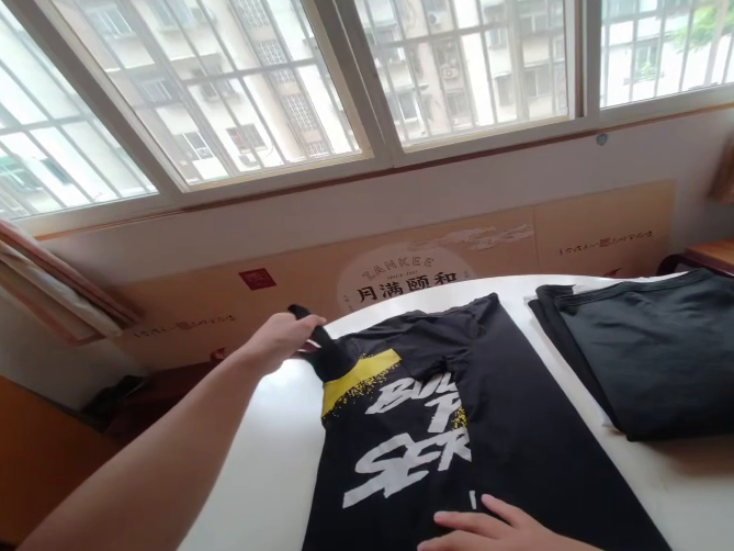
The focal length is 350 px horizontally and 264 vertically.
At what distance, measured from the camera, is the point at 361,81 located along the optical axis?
3.935 feet

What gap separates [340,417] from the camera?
1.417ft

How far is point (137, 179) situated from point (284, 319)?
171.0 cm

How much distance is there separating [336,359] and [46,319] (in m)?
1.36

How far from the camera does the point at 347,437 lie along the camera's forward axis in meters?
0.40

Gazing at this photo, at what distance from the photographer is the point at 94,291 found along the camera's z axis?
4.654ft

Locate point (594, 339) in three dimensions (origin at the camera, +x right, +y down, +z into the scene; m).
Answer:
(0.277, 0.103, 0.374)

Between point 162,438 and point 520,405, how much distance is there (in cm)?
33.4

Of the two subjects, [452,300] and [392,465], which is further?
[452,300]

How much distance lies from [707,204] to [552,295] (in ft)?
4.71

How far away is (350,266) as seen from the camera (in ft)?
4.78

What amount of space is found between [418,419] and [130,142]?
1413 mm

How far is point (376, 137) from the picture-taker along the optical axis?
124.2cm

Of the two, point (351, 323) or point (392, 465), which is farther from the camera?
point (351, 323)

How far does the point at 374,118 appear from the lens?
1235mm

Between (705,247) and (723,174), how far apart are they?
41.5 centimetres

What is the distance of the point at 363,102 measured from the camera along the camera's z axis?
1231 mm

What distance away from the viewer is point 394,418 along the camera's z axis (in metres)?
0.41

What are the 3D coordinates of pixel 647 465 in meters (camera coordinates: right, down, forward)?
(0.235, 0.214, 0.229)

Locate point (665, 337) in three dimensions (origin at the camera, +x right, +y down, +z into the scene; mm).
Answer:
(334, 90, 324)
